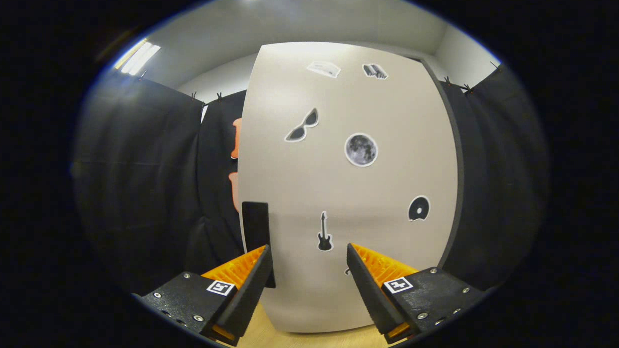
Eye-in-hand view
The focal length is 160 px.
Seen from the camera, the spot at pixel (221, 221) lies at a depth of 84 centimeters.
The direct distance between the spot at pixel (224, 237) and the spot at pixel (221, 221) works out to 11 centimeters.
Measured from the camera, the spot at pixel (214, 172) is 88 centimeters away.
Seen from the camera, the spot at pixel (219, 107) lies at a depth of 96 centimeters.
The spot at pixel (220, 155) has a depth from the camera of 89 centimeters.
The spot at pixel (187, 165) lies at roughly 85 centimeters from the camera.
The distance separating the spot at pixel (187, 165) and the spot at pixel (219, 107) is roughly 52 centimeters.
